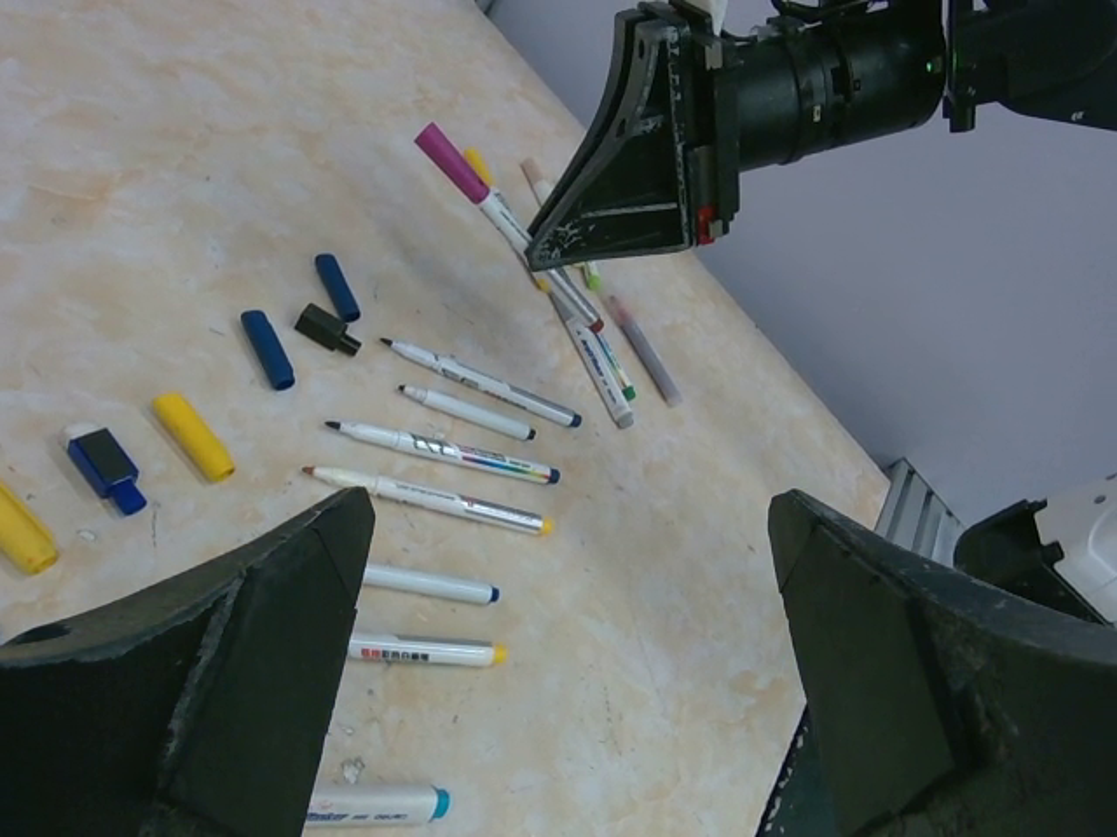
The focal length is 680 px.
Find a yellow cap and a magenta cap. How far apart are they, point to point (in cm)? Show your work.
Yellow cap: at (177, 414), depth ≈ 28.0 cm
Magenta cap: at (431, 140), depth ≈ 30.5 cm
Offset across the image ≈ 15.9 cm
Depth offset = 30.5 - 28.0 = 2.5 cm
Distance = √(offset across the image² + depth offset²) = √(15.9² + 2.5²) = 16.1 cm
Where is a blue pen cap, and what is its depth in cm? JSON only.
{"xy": [327, 265], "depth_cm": 38.1}
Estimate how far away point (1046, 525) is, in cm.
40.2
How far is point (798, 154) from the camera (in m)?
0.325
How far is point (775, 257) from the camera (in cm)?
74.1
